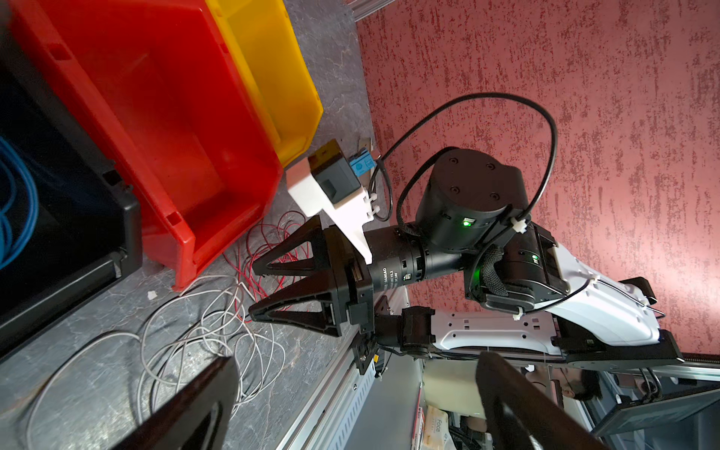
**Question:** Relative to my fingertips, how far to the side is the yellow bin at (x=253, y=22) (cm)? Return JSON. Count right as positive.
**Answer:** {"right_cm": -12.2}

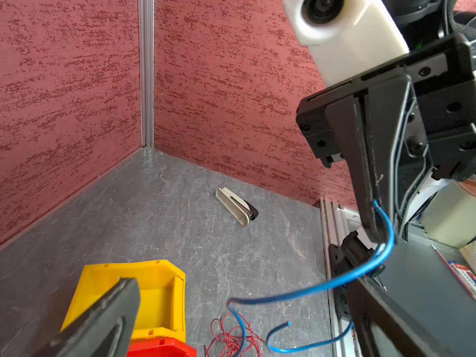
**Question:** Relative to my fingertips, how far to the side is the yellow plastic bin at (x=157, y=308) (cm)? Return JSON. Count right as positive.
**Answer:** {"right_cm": -16.8}

